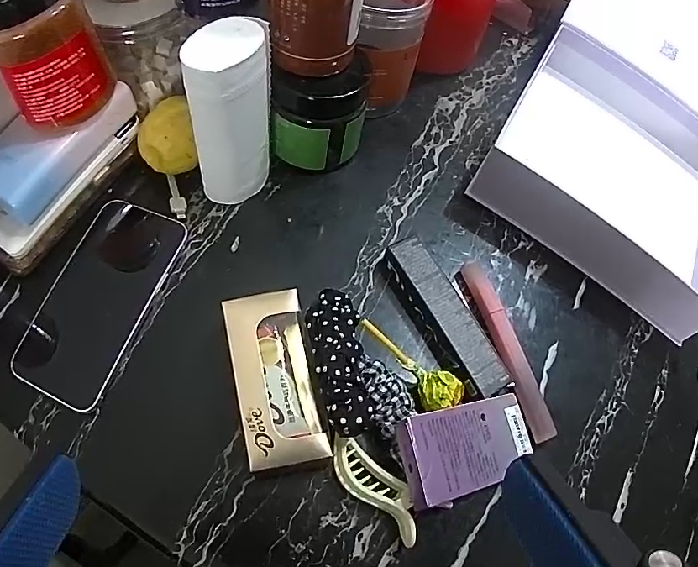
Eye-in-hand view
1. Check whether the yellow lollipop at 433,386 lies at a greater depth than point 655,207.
no
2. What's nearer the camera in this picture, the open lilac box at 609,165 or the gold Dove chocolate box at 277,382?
the gold Dove chocolate box
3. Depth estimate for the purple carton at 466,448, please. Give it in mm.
274 mm
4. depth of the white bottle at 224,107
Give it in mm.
270 mm
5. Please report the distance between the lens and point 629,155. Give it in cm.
44.0 cm
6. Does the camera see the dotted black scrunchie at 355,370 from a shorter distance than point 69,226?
yes
